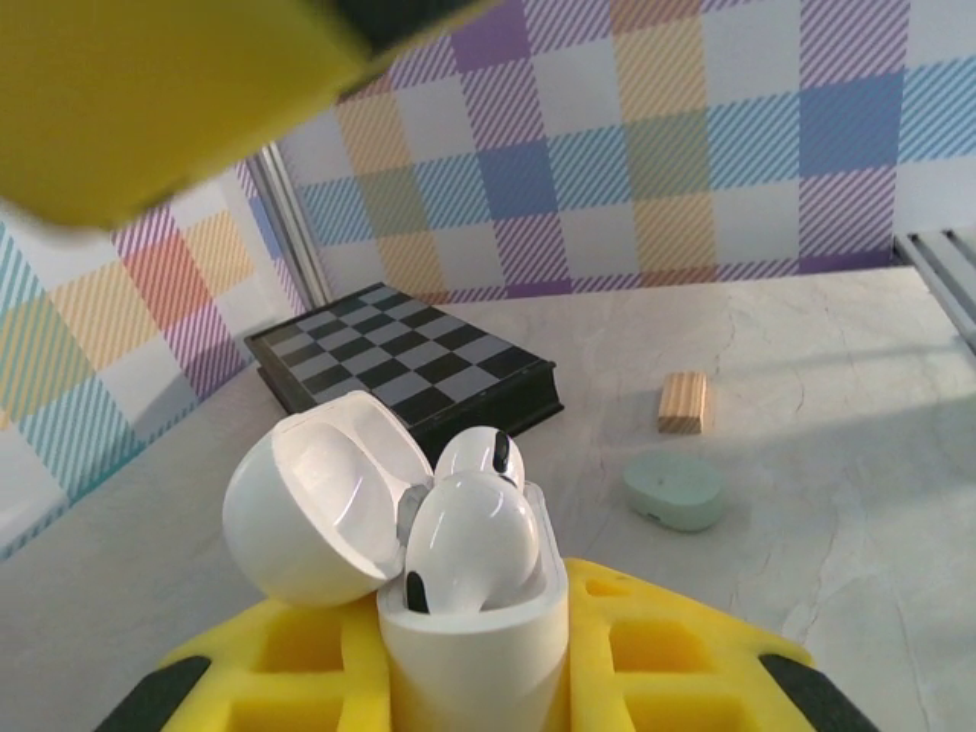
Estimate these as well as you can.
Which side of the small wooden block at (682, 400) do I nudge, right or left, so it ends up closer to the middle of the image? Right.
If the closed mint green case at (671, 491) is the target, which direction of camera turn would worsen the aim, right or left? Left.
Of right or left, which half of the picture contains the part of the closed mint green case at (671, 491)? Right.
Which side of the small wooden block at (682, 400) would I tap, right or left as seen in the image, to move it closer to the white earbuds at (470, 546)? Right.
